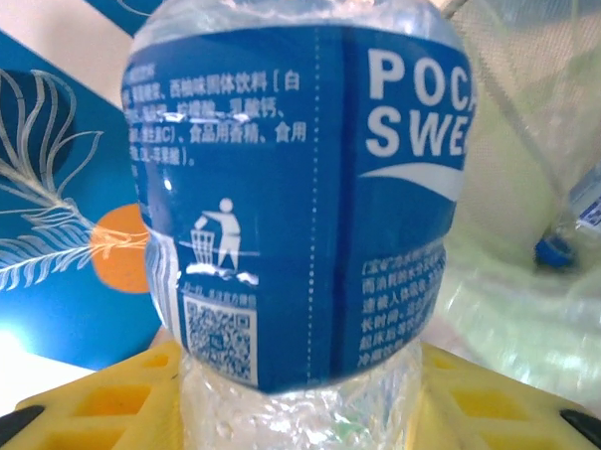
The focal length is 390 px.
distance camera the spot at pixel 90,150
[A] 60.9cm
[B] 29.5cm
[A]

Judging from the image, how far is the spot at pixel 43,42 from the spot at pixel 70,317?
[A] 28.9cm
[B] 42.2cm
[B]

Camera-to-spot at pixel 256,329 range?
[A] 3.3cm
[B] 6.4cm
[B]

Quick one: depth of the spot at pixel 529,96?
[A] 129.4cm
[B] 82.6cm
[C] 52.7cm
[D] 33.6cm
[D]

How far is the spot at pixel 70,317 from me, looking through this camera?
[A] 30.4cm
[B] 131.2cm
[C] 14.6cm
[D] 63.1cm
[D]

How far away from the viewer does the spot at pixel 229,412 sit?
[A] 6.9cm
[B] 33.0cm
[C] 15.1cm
[A]

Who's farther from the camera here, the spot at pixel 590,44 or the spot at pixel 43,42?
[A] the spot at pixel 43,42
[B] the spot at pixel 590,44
[A]

